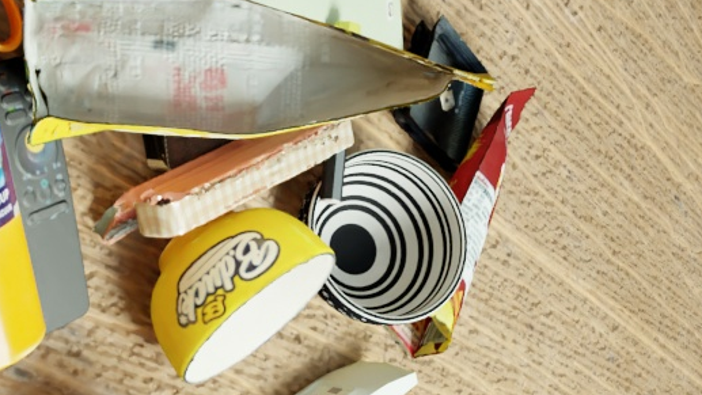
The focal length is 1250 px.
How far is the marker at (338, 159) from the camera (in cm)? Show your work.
Edges: (346, 23), (333, 201)
Physical span across the line of sight ≈ 12.0 cm
Span in pixels = √((346 - 333)² + (201 - 23)²) = 178 px
Distance = focal length × physical span / span in pixels = 1250 × 12.0 / 178 = 84.3 cm
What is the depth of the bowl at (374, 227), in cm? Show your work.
Edges: (383, 149), (383, 325)
Physical span across the line of sight ≈ 12.3 cm
Span in pixels = 325 - 149 = 176 px
Distance = focal length × physical span / span in pixels = 1250 × 12.3 / 176 = 87.4 cm
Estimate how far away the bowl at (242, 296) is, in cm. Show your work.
Edges: (155, 336), (318, 236)
Physical span across the line of sight ≈ 11.6 cm
Span in pixels = √((318 - 155)² + (336 - 236)²) = 191 px
Distance = focal length × physical span / span in pixels = 1250 × 11.6 / 191 = 75.9 cm
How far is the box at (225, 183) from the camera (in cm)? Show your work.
Edges: (100, 238), (349, 121)
Physical span across the line of sight ≈ 16.8 cm
Span in pixels = √((349 - 100)² + (238 - 121)²) = 275 px
Distance = focal length × physical span / span in pixels = 1250 × 16.8 / 275 = 76.4 cm
